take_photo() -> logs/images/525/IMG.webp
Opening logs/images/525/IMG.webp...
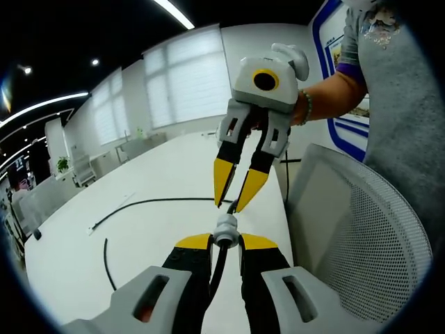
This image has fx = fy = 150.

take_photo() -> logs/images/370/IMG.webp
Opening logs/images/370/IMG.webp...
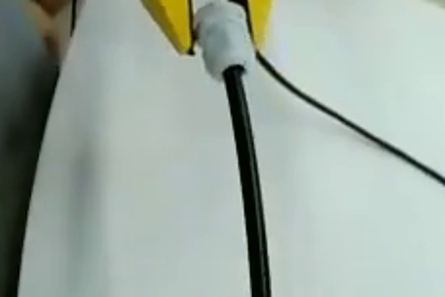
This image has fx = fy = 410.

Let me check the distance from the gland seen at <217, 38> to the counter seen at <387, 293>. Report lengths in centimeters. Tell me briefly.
Somewhere around 23.6 cm.
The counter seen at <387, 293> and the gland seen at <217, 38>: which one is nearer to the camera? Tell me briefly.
That would be the gland.
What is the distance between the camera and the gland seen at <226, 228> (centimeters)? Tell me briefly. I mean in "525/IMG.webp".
10.7 cm, roughly.
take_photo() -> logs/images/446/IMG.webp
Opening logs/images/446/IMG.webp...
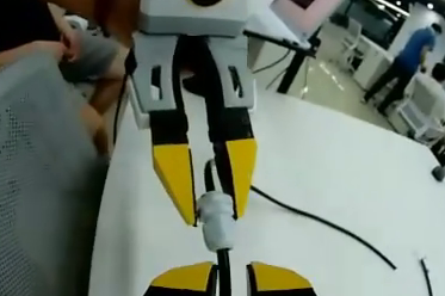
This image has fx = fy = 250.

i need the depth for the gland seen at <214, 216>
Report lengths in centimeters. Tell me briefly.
Maybe 12.9 cm.
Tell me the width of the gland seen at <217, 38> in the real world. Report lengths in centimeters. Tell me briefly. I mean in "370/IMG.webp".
About 1.9 cm across.
